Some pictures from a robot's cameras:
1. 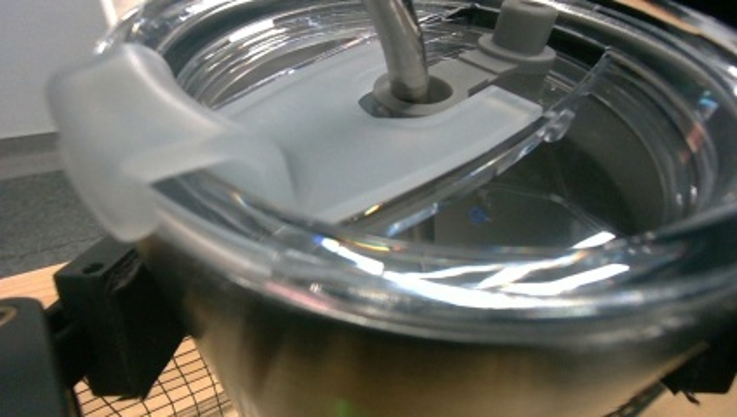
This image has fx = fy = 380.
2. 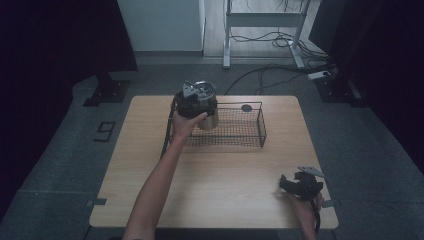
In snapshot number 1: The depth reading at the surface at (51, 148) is 1.4 m.
